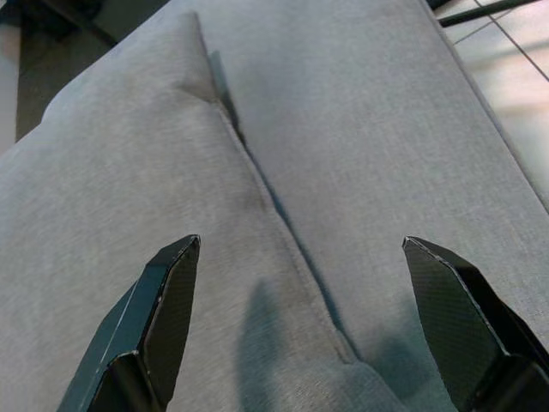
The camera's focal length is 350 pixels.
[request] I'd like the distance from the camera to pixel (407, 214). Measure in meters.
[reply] 0.204
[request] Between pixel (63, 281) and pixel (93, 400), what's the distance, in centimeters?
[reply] 16.3
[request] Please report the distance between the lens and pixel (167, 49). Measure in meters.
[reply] 0.288
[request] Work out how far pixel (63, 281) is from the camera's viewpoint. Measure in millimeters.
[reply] 196
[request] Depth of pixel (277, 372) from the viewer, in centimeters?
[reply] 15.7
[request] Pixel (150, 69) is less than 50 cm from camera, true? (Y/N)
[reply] Y
